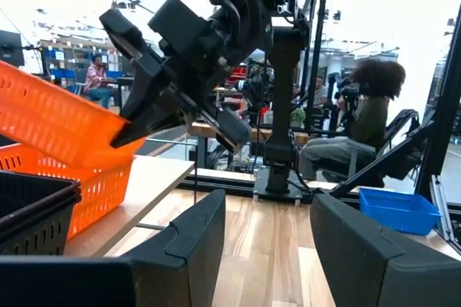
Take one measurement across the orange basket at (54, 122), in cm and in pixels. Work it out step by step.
Actual size ≈ 6.0 cm
Edge pixels: (32, 148), (60, 88)
Apparent size = √((60 - 32)² + (148 - 88)²) = 66 px
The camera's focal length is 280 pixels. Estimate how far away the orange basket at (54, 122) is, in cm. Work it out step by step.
Depth = focal length × actual size / apparent size = 280 × 6.0 / 66 = 25.5 cm
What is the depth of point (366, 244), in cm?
6.5
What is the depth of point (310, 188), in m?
0.74
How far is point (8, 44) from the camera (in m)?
3.27
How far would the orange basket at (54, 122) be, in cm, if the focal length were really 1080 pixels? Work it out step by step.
Depth = focal length × actual size / apparent size = 1080 × 6.0 / 66 = 98.2 cm
